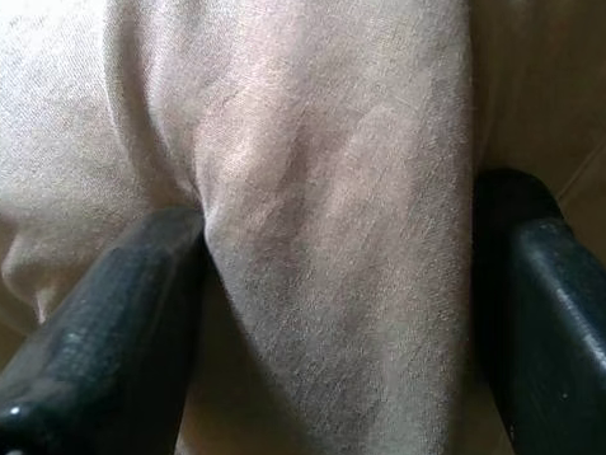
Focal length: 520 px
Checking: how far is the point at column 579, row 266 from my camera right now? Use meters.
Close to 0.063 meters.
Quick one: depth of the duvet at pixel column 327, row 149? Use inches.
Approximately 3.0 inches.
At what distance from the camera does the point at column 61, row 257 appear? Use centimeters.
Approximately 10.2 centimeters.
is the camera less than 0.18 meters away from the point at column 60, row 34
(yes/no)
Yes
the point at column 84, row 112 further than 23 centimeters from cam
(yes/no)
No
